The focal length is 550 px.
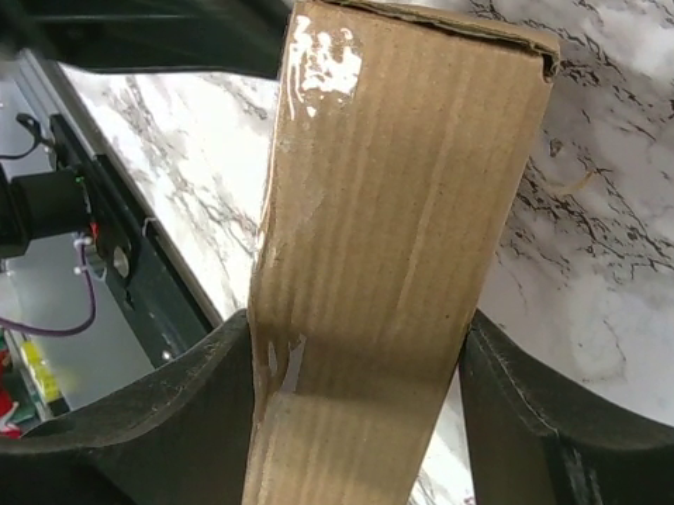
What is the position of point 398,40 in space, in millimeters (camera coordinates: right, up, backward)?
(12, 41, -105)

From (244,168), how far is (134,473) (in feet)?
0.988

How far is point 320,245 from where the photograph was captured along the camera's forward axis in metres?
0.124

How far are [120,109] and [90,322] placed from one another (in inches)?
11.92

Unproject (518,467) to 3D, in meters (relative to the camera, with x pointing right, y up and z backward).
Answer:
(0.027, -0.032, -0.081)

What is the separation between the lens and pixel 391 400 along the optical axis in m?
0.136

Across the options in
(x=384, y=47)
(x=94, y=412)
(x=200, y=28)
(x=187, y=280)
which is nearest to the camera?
(x=94, y=412)

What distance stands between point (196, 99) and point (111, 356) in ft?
1.300

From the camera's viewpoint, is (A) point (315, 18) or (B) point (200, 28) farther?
(B) point (200, 28)

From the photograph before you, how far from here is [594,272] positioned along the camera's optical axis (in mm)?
197

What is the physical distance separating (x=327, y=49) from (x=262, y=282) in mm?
54

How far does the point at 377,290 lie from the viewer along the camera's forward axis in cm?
12.5

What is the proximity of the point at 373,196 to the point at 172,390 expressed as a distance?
0.179 ft

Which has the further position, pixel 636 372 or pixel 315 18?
pixel 636 372

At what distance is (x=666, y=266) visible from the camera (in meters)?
0.177

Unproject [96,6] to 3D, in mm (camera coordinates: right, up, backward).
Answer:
(-71, 73, -168)

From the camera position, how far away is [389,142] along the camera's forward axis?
112 millimetres

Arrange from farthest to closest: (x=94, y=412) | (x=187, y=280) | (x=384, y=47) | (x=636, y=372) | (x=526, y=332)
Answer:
(x=187, y=280) > (x=526, y=332) > (x=636, y=372) > (x=384, y=47) > (x=94, y=412)

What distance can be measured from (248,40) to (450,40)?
0.269 ft

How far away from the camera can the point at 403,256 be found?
121 mm

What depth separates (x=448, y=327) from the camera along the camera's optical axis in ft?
0.411

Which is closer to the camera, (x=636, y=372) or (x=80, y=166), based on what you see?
(x=636, y=372)

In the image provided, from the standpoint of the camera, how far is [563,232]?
0.665 feet
